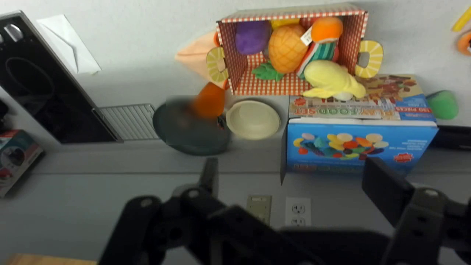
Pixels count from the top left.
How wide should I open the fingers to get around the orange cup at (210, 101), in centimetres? about 7.9 cm
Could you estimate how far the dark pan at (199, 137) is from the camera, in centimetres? about 92.8 cm
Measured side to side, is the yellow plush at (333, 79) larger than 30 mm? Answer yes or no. yes
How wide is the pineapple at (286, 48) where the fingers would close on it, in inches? about 3.0 in
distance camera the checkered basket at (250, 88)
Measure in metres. about 0.638 m
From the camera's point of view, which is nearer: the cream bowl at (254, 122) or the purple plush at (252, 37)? the purple plush
